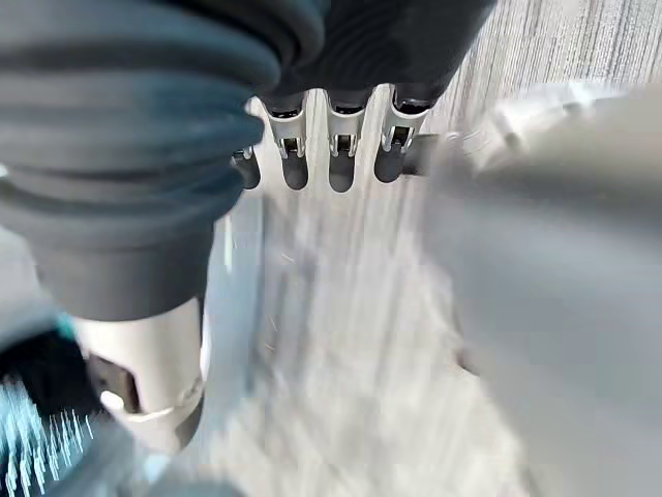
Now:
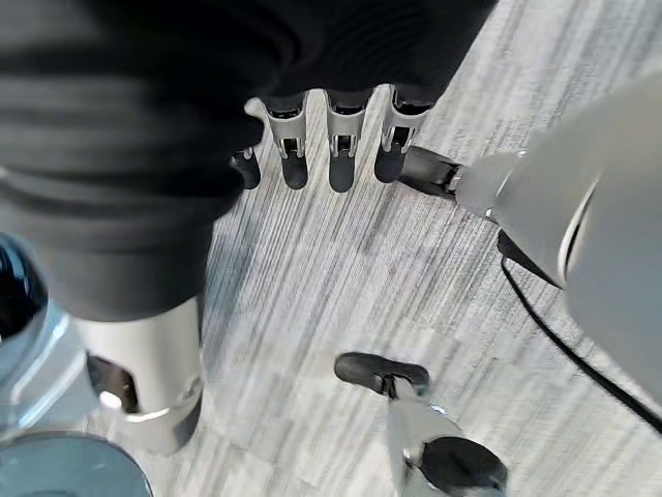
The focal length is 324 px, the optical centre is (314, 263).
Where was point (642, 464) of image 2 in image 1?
out of view
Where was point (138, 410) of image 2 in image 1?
on the gripper
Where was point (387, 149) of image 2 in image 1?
on the gripper
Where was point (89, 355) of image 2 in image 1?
on the gripper
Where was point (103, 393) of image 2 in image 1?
on the gripper
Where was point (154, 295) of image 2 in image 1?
on the gripper
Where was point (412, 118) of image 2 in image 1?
on the gripper
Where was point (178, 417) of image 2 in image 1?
on the gripper
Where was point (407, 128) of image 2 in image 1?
on the gripper
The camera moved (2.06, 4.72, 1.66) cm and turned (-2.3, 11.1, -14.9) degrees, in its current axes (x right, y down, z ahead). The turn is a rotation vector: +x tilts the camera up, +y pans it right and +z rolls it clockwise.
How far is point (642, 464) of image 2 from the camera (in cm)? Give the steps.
Same point in image 1: out of view, so can't triangulate
Estimated depth ≈ 57.4 cm
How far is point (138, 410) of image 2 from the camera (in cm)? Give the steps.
Same point in image 1: it moves with the camera, so can't triangulate
Estimated depth ≈ 7.0 cm
